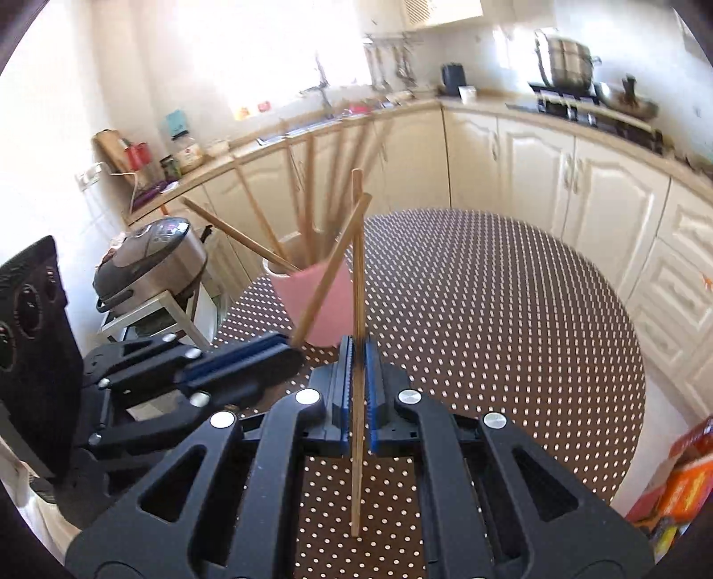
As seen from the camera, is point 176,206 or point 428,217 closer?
point 428,217

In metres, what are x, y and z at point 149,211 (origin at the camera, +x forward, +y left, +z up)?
(0.971, 0.954, 0.291)

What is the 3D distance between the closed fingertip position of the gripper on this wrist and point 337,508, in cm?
16.3

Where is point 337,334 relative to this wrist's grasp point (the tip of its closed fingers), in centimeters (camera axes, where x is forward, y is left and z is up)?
(17.6, 2.4, -3.1)

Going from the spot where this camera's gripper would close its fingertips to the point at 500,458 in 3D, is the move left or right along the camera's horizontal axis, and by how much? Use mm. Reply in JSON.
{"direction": "right", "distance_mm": 36}

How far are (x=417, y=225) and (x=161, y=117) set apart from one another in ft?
5.378

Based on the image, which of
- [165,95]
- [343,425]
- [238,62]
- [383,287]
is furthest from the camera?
[238,62]

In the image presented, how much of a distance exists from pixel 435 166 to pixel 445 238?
121.2cm

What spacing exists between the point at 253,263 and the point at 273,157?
21.56 inches

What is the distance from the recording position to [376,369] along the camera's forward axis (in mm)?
97

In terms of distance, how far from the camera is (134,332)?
0.618 meters

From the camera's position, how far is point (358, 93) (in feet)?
5.178

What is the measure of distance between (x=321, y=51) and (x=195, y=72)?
85.4 cm

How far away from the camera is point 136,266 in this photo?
1.689 feet

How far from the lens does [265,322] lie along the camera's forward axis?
36.0 cm

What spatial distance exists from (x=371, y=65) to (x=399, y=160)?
2.833 feet

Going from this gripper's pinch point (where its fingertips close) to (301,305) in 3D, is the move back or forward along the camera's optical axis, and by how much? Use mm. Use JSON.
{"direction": "forward", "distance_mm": 135}

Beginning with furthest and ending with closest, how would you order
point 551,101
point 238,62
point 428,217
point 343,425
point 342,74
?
point 342,74
point 238,62
point 551,101
point 428,217
point 343,425

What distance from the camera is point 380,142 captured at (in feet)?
4.091

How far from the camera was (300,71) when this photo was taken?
1.385 m

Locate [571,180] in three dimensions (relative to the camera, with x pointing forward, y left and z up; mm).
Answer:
(765, -812, 360)

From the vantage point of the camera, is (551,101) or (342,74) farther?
(342,74)

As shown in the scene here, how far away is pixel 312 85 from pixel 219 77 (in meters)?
0.613

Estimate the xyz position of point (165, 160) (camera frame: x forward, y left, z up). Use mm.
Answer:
(1104, 1023, 608)

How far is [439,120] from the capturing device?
4.258 feet

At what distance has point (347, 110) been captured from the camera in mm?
1356

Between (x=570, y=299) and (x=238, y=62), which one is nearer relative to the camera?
(x=570, y=299)
